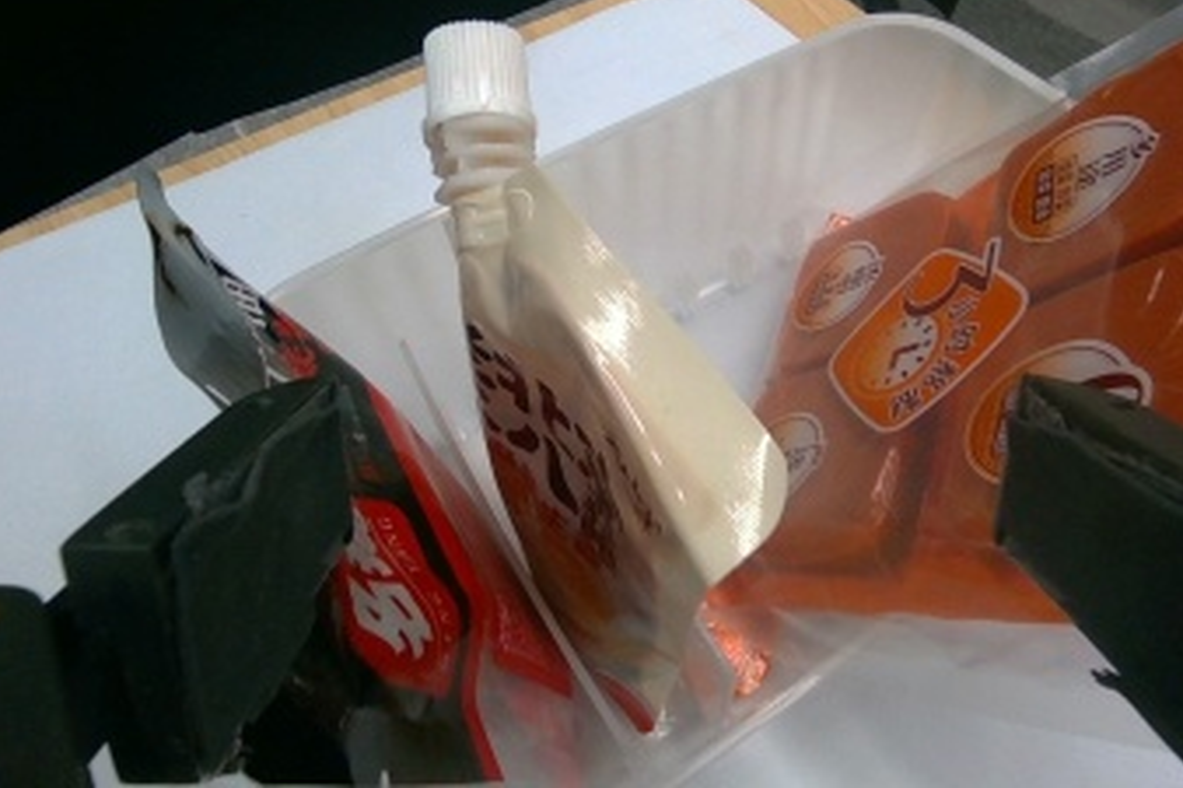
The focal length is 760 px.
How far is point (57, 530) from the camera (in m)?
0.26
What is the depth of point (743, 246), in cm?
29.3
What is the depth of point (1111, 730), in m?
0.21
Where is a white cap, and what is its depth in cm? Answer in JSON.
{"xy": [470, 47], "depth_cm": 12.2}
